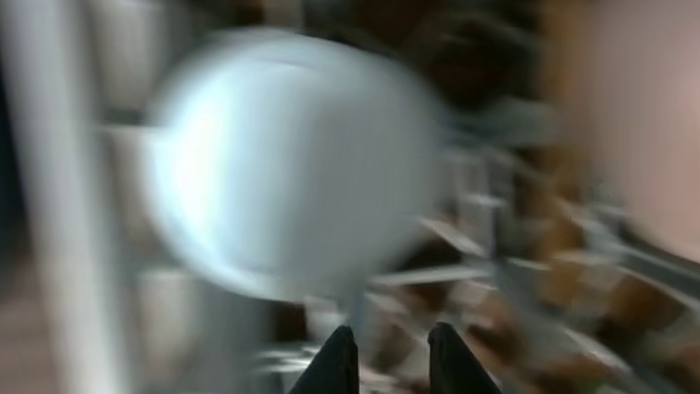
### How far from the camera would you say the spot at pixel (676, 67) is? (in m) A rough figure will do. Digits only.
0.09

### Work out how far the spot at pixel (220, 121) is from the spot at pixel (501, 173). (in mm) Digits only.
122

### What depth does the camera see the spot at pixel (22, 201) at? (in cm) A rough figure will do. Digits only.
21

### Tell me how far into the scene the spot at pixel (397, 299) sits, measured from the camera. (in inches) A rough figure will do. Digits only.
8

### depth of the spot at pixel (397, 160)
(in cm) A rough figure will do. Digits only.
9

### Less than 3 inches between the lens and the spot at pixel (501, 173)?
No

